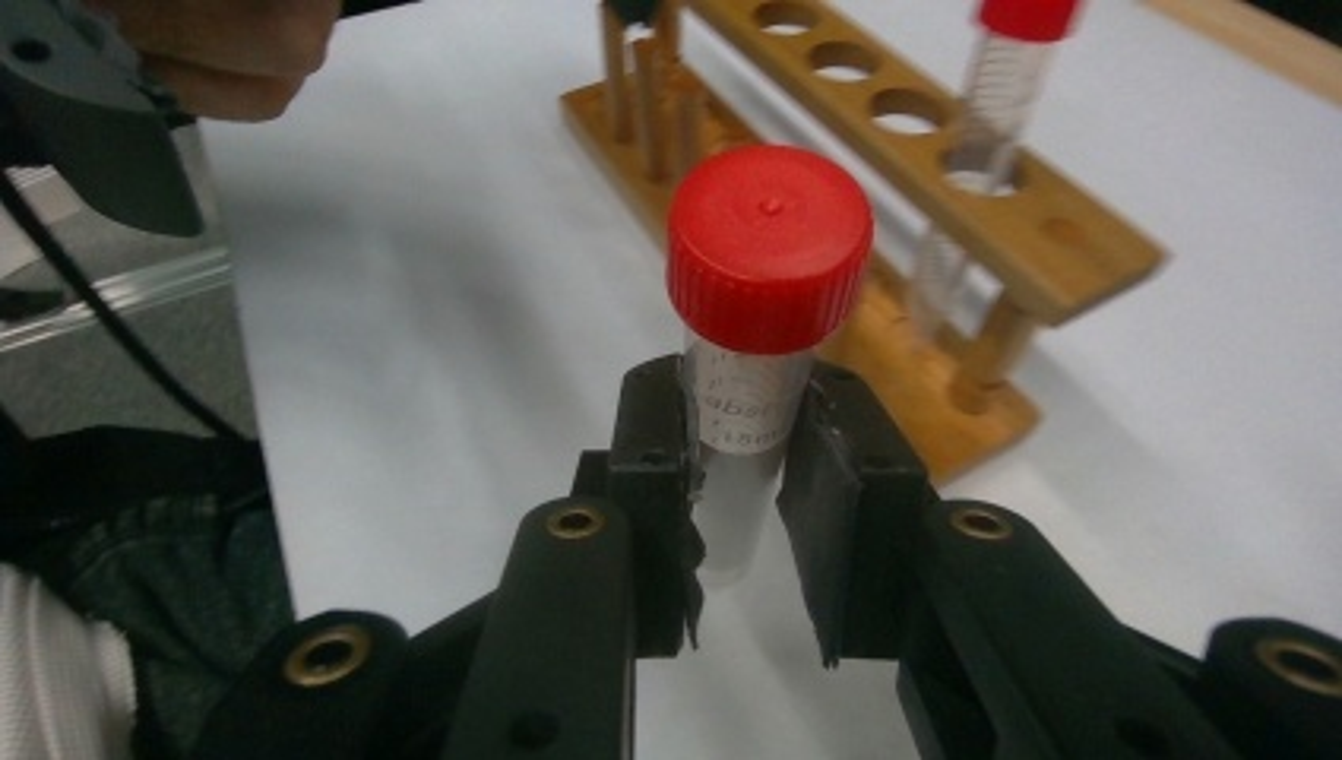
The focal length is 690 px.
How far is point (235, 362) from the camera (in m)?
1.051
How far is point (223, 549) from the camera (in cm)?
27.3
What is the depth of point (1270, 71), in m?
0.388
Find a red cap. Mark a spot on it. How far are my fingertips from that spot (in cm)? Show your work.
Where the fingertips would meet: pixel (724, 419), depth ~ 11.2 cm
Red cap: pixel (770, 213), depth ~ 5.7 cm
Forward = object depth - fingertip depth = 5.7 - 11.2 = -5.5 cm
Right of the fingertips ~ 0.0 cm
Down from the fingertips ~ -2.0 cm
Total distance = sqrt(forward**2 + right**2 + down**2) = sqrt((-5.5)**2 + 0.0**2 + (-2.0)**2) = 5.9 cm
